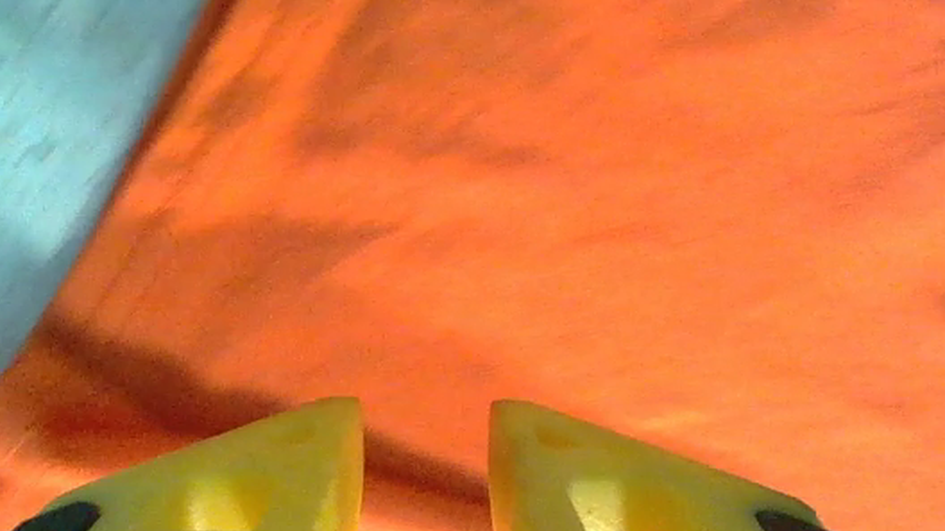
What's the fingertip-to-target distance if the target is the orange fabric at <584, 109>? I need it in centimeters. Use a full sentence.
Right now, the orange fabric at <584, 109> is 8cm from the gripper tips.
